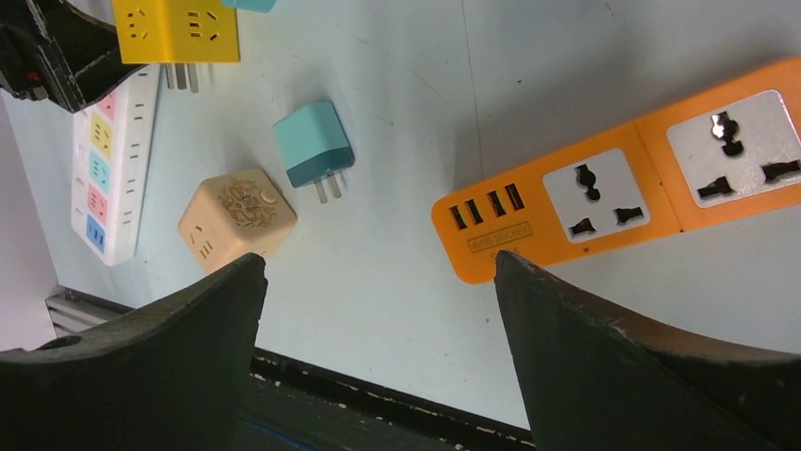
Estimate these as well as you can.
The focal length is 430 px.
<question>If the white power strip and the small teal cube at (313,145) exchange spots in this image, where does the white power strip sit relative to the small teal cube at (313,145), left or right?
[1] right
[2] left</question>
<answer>[1]</answer>
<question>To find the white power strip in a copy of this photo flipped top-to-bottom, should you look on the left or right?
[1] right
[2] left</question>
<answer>[2]</answer>
